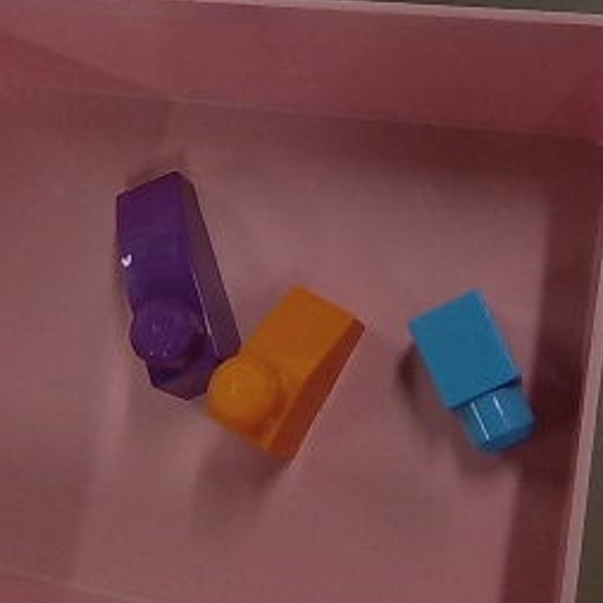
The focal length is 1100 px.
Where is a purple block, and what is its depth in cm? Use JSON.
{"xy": [184, 332], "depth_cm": 42.5}
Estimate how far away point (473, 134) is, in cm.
48.3
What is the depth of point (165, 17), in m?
0.442
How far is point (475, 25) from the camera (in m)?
0.395
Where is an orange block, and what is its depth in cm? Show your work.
Pixel: (270, 392)
Edges: (244, 346), (327, 392)
Apparent size = √((327 - 244)² + (392 - 346)²) = 95 px
True size ≈ 3.9 cm
Depth = focal length · true size / apparent size = 1100 · 3.9 / 95 = 45.2 cm
